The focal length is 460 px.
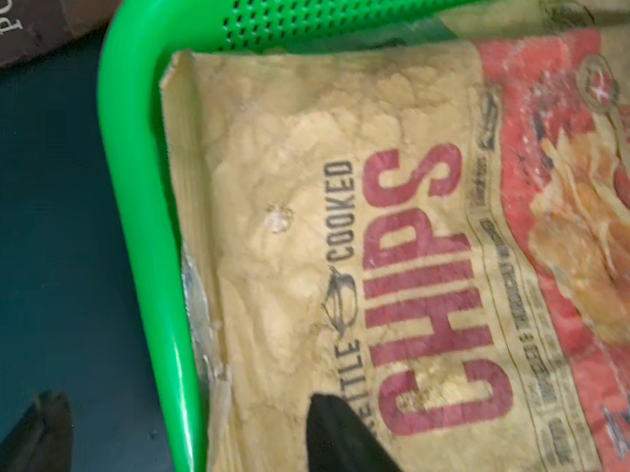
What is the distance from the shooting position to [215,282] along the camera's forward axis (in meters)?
0.175

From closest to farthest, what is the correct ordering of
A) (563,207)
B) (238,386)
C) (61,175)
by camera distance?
1. (238,386)
2. (61,175)
3. (563,207)

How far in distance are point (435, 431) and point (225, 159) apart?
0.130m

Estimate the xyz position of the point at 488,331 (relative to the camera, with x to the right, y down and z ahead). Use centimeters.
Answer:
(6.7, 3.5, 22.4)

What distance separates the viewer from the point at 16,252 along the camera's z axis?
0.737 feet

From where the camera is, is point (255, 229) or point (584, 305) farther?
point (584, 305)

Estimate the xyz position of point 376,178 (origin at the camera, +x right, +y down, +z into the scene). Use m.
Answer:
(0.024, -0.023, 0.204)

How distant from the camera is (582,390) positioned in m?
0.230

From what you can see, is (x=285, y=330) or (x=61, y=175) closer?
(x=285, y=330)

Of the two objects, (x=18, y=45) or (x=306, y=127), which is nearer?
(x=306, y=127)

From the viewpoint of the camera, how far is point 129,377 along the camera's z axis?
251mm

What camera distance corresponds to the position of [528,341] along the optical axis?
228 mm

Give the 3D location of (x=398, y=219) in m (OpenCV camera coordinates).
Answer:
(0.032, -0.008, 0.210)

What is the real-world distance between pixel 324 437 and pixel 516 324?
15.8cm

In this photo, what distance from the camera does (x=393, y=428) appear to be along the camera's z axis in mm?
206

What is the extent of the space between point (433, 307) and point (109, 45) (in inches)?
6.59

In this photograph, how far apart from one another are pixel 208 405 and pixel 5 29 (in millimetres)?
212

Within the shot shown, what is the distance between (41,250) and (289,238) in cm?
14.6

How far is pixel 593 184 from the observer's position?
263mm

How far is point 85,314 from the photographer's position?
0.240 metres

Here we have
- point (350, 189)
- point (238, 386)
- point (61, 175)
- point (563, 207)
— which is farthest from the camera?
point (563, 207)

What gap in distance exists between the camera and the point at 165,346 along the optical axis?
16.8 centimetres

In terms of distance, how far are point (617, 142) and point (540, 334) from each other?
0.109 m
